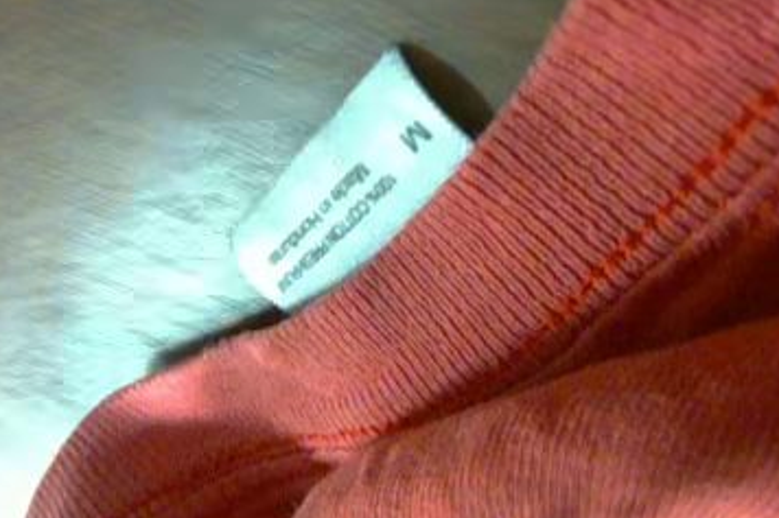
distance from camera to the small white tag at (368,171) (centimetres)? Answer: 7 cm
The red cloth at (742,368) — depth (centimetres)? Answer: 7 cm
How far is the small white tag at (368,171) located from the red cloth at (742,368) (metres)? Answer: 0.04 m
